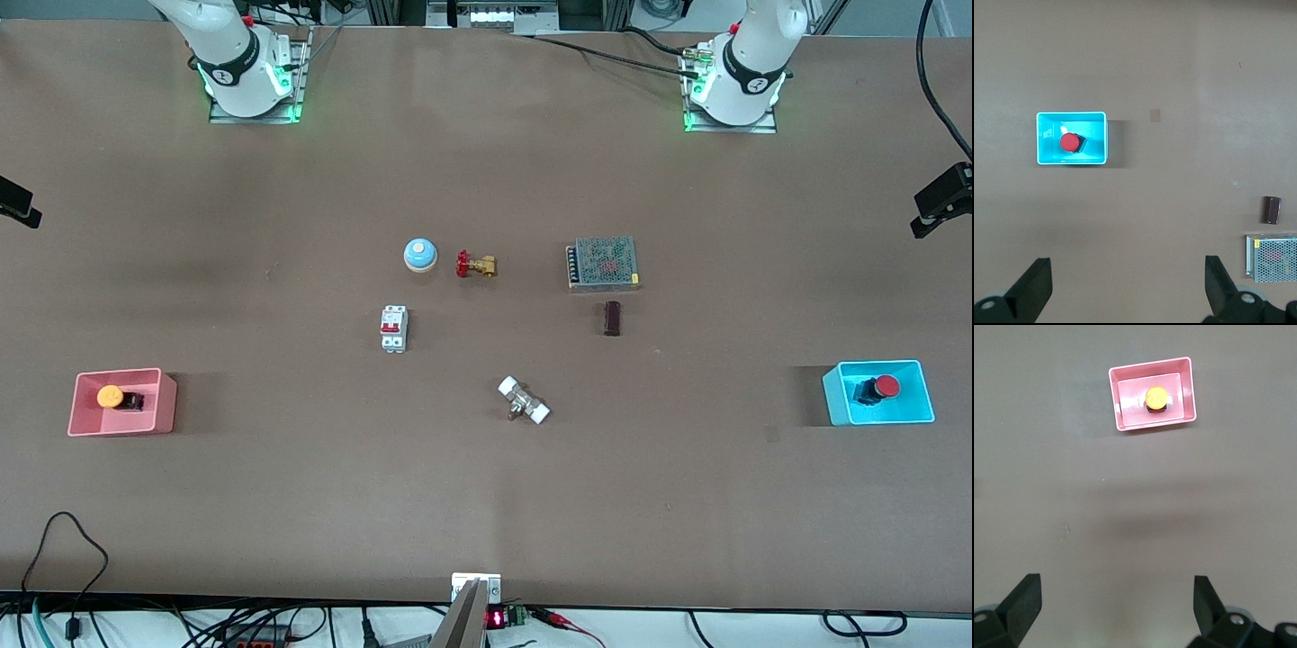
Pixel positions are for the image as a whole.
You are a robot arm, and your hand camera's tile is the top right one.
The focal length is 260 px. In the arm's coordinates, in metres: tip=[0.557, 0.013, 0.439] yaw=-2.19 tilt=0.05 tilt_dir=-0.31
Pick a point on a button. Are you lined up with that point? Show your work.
Button: pixel (1069, 141)
Going straight down, the gripper lands at: (1145, 183)
Offset right in the image ≈ -0.151 m
Offset up in the image ≈ 0.096 m
Image right, in the arm's axes = (cos(yaw), sin(yaw)) = (cos(-2.19), sin(-2.19)) = (-0.580, -0.814)
Image up, in the arm's axes = (-sin(yaw), cos(yaw)) = (0.814, -0.580)
Move = offset right * image right + offset up * image up = -0.151 * (-0.580, -0.814) + 0.096 * (0.814, -0.580) = (0.166, 0.067) m
New position = tip + move = (0.557, 0.013) + (0.166, 0.067) = (0.723, 0.080) m
Length of the move = sqrt(0.166^2 + 0.067^2) = 0.179 m
Lined up (within 0.02 m)? 0.179 >= 0.02, so no
